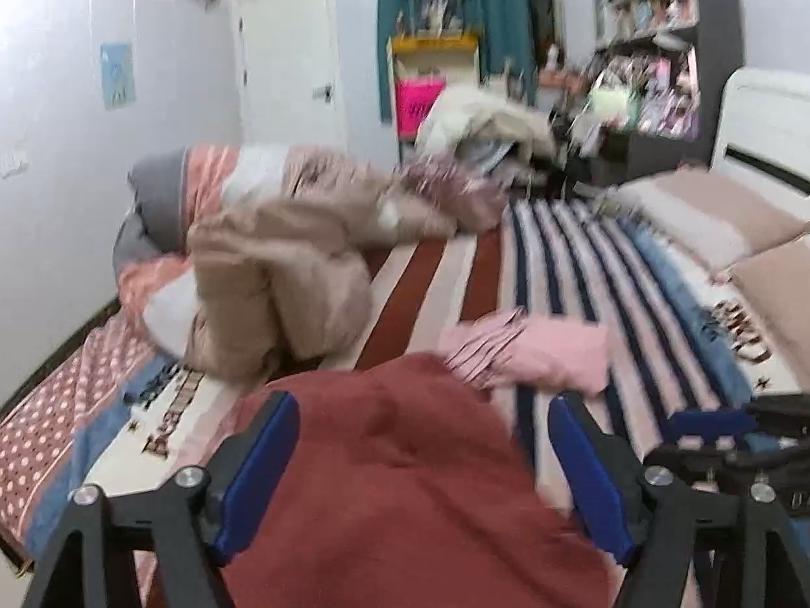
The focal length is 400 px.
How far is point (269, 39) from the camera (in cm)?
262.6
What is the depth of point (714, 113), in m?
1.205
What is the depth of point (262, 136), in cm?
299.5
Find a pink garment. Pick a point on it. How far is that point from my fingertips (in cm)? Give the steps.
Where the fingertips would meet: pixel (423, 393), depth ~ 13.1 cm
Pink garment: pixel (510, 348), depth ~ 56.5 cm
Ahead = object depth - fingertip depth = 56.5 - 13.1 = 43.4 cm
Right of the fingertips ~ 12.7 cm
Down from the fingertips ~ 5.1 cm
Straight-line distance = sqrt(ahead**2 + right**2 + down**2) = sqrt(43.4**2 + 12.7**2 + 5.1**2) = 45.5 cm
